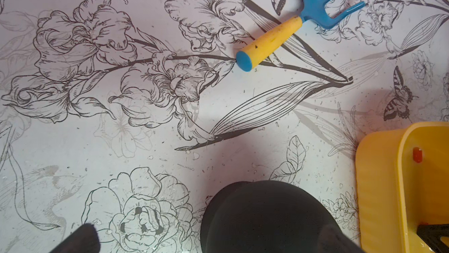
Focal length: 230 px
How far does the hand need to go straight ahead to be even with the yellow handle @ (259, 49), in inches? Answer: 7.8 inches ahead.
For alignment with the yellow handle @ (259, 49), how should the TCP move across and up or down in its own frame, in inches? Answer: Move 2.3 inches right and 1.1 inches up.
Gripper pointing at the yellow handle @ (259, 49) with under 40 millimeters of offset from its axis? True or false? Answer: False.
